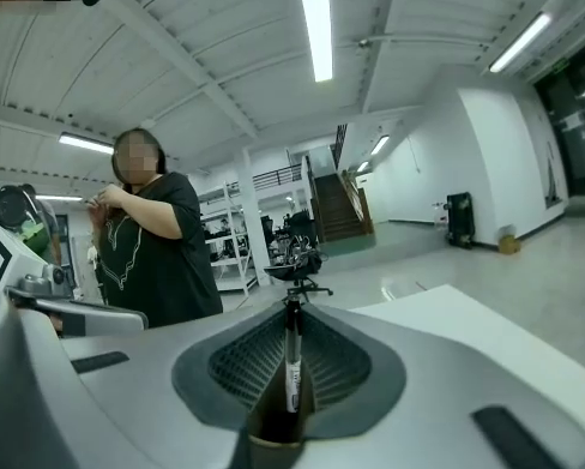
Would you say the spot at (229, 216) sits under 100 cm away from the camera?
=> no
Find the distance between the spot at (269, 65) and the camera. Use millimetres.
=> approximately 1567 mm
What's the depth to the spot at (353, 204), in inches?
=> approximately 162.0 in
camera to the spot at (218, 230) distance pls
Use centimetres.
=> approximately 303.5 cm
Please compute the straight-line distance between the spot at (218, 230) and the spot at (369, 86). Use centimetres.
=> approximately 328.9 cm
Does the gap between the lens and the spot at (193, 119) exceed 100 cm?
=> yes
